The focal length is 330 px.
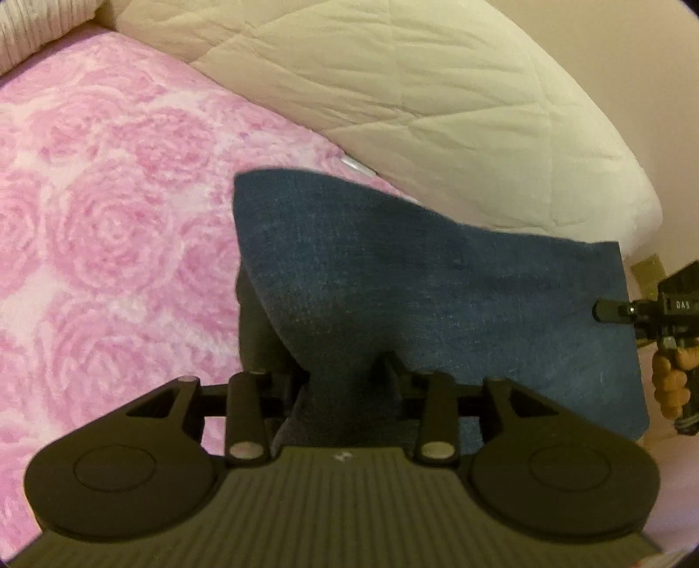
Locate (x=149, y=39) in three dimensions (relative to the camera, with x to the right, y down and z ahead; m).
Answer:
(-0.303, -0.369, 0.320)

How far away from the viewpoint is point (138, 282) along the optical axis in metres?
0.228

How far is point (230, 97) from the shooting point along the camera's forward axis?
1.124ft

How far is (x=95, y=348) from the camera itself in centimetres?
19.3

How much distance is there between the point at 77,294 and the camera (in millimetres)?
198

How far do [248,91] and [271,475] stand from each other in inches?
17.12

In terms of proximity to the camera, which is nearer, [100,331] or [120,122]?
[100,331]

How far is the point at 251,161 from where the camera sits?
1.050ft

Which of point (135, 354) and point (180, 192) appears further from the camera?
point (180, 192)

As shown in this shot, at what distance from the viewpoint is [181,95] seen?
31.2 cm

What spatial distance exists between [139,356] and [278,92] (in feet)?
1.147

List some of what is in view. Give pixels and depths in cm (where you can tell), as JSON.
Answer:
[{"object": "fluffy bedspread", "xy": [109, 219], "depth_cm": 23.0}, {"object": "dark blue denim garment", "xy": [437, 297]}, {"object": "cream quilted duvet", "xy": [437, 101]}]

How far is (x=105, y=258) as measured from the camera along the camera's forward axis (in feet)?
0.719

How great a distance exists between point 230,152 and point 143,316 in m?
0.194

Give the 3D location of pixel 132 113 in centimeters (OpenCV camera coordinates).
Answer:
(-24.6, -19.1, 27.3)

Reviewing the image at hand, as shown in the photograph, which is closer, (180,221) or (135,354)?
(135,354)

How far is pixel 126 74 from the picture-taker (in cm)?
28.5

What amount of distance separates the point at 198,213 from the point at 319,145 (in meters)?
0.176
